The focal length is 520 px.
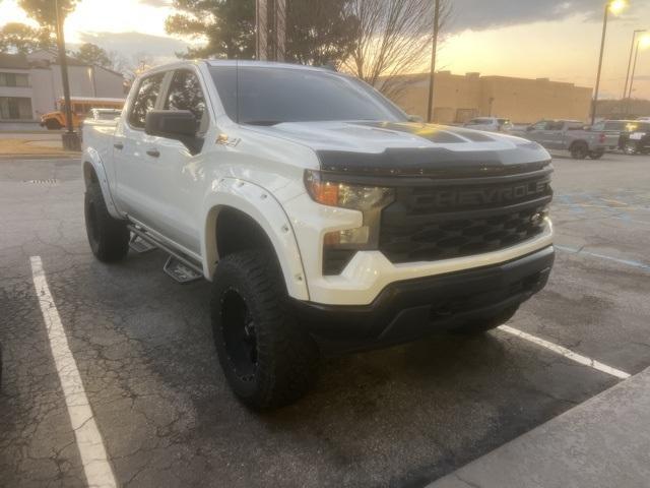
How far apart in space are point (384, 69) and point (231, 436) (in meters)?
12.8

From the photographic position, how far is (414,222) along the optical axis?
7.77 ft

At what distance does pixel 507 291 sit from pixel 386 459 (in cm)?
106

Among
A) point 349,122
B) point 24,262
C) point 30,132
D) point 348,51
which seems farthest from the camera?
point 30,132

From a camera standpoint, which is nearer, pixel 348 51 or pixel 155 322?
pixel 155 322

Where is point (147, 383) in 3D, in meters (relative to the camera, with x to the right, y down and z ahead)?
(-1.08, 0.85, 3.19)

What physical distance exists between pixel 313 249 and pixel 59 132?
119 ft

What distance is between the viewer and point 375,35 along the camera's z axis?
1359 cm

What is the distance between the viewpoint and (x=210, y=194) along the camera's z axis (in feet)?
9.90

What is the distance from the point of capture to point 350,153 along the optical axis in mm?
2336

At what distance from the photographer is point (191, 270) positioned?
13.9ft

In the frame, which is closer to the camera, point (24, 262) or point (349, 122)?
point (349, 122)

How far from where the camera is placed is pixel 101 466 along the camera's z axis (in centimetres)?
245

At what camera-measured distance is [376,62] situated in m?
13.9

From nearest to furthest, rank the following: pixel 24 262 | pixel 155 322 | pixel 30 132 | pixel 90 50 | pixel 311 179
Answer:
pixel 311 179 < pixel 155 322 < pixel 24 262 < pixel 30 132 < pixel 90 50

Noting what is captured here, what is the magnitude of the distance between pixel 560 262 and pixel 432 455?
4121 millimetres

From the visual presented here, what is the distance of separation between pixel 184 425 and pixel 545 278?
2.20 m

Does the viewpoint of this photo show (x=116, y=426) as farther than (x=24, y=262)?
No

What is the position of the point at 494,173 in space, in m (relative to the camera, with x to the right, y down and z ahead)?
(0.84, -0.35, 2.59)

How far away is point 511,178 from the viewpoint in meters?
2.68

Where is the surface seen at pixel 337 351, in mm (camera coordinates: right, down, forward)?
(61, 514, 2516)

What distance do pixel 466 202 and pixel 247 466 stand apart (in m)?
1.63

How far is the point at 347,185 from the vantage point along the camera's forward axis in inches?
91.0
